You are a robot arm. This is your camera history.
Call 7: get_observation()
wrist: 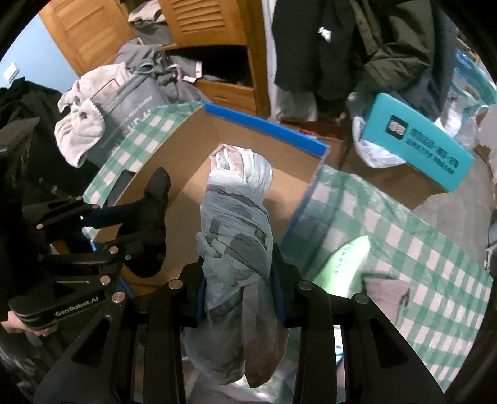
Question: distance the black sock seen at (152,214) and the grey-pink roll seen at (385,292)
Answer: It comes to 29.4 cm.

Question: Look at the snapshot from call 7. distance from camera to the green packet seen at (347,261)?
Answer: 24.6 cm.

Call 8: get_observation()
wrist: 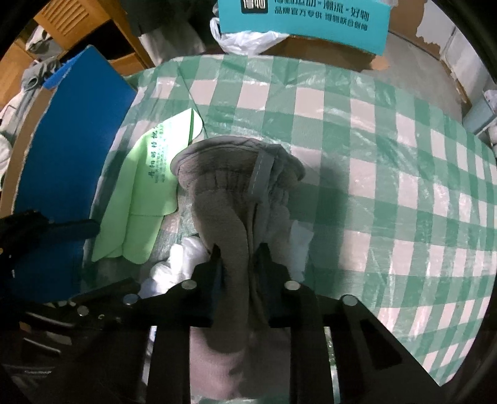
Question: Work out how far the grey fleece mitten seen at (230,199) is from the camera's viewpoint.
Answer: It's 11.0 cm away.

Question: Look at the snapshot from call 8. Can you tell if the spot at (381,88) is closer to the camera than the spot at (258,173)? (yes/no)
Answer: No.

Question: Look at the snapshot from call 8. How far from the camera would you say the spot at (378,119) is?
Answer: The camera is 15.1 cm from the spot at (378,119).

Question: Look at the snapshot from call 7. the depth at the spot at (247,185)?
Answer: Close to 11.2 cm.

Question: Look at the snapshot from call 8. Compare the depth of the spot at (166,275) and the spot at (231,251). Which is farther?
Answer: The spot at (166,275) is farther.

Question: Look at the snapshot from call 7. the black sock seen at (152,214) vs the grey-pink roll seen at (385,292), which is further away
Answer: The grey-pink roll is the farther one.

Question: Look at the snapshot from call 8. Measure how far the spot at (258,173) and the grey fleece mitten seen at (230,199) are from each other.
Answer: The distance is about 2.2 cm.

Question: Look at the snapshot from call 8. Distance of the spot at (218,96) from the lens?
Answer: It's about 18.4 cm away.

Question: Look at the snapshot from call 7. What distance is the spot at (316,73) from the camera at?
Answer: 41.2 cm, roughly.

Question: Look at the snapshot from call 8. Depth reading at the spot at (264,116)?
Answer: Roughly 17.6 cm from the viewpoint.

